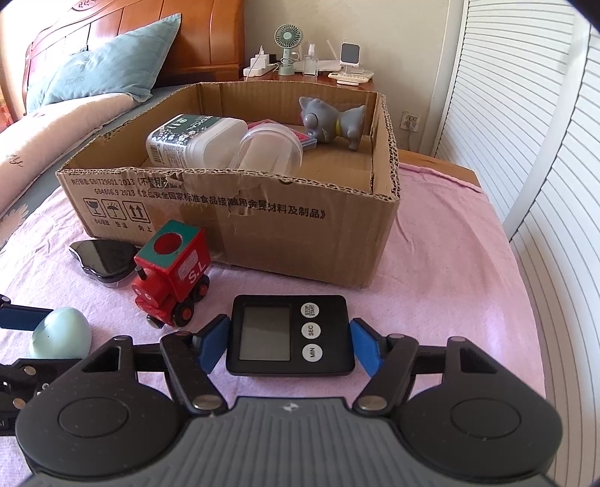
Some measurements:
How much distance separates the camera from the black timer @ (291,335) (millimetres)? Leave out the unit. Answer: 135
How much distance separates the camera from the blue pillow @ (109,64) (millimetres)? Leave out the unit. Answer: 678
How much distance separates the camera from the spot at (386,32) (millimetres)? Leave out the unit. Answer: 796
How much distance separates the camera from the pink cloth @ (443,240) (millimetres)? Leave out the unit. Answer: 219
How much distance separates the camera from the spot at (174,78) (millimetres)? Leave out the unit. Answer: 905
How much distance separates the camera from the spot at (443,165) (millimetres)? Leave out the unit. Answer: 318
